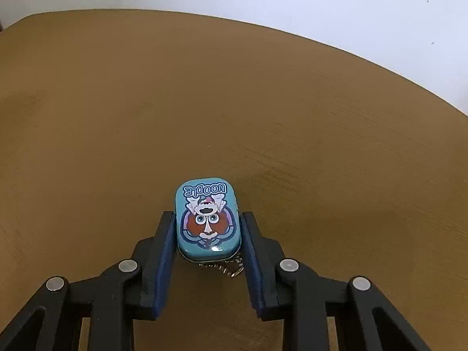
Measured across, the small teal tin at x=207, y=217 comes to 1.0 in.
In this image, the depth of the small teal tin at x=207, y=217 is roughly 3.8 in.
